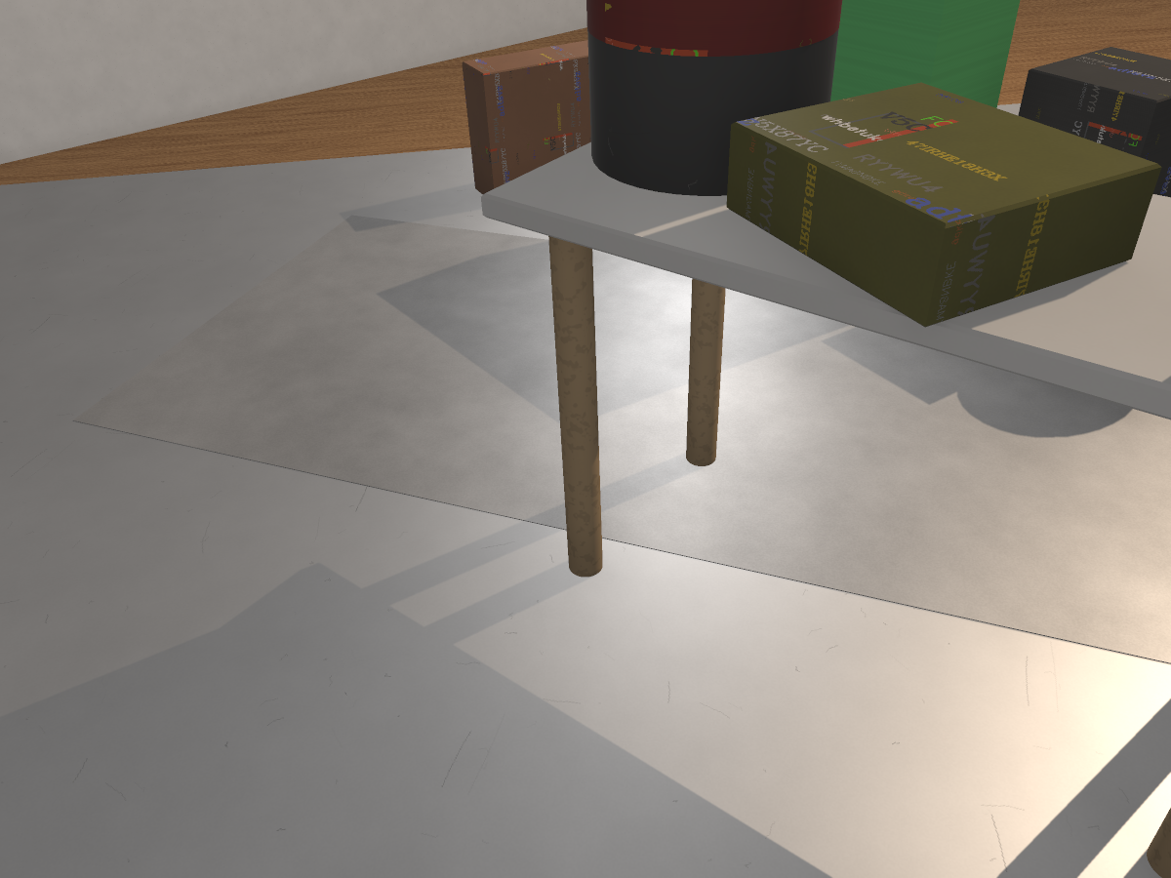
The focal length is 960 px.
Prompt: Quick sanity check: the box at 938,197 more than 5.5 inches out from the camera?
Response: Yes

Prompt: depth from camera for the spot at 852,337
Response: 20.1 inches

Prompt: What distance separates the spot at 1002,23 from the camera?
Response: 18.7 inches

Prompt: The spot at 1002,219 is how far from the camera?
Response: 8.3 inches

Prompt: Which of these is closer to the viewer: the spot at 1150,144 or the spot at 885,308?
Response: The spot at 885,308

